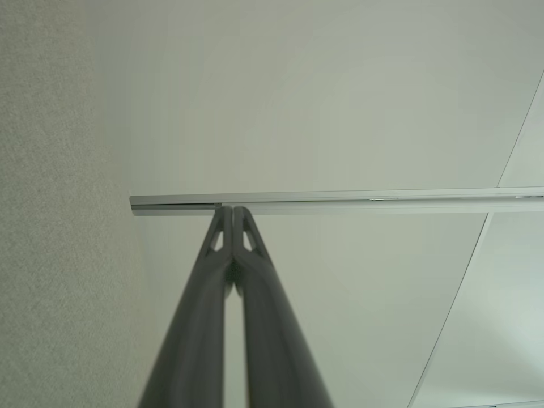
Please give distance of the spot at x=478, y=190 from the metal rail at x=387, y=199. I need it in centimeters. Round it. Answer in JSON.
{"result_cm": 24}

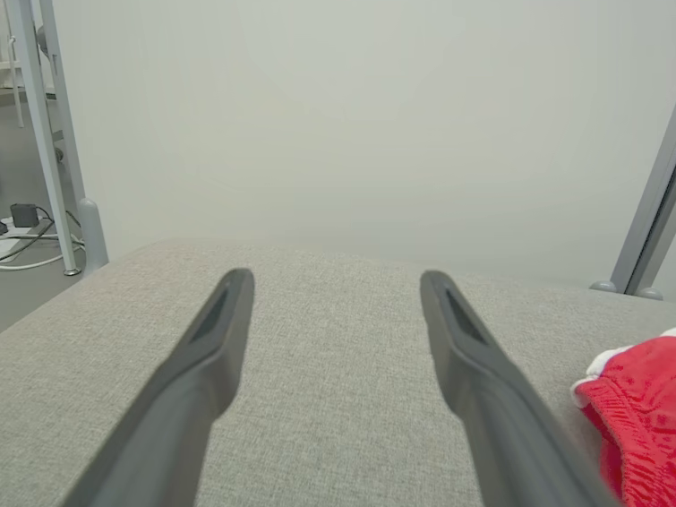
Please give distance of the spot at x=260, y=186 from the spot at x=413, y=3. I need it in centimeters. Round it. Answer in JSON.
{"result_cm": 39}

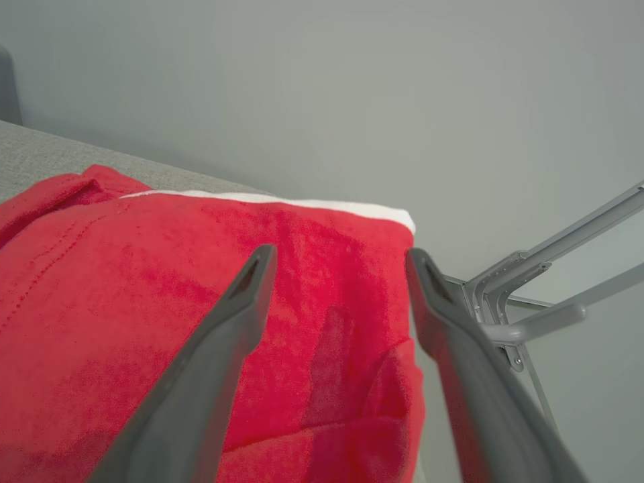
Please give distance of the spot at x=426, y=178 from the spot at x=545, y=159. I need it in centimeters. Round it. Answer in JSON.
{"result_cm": 20}

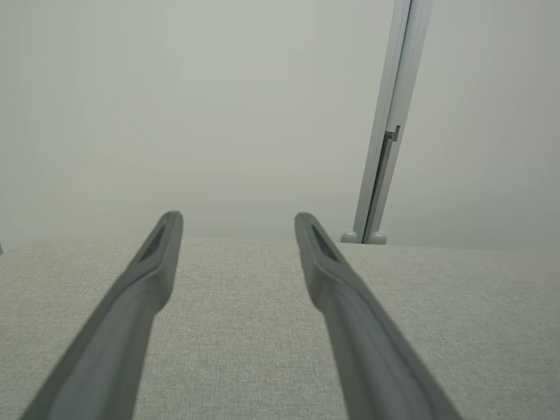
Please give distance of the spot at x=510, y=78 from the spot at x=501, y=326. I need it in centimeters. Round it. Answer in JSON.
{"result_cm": 57}

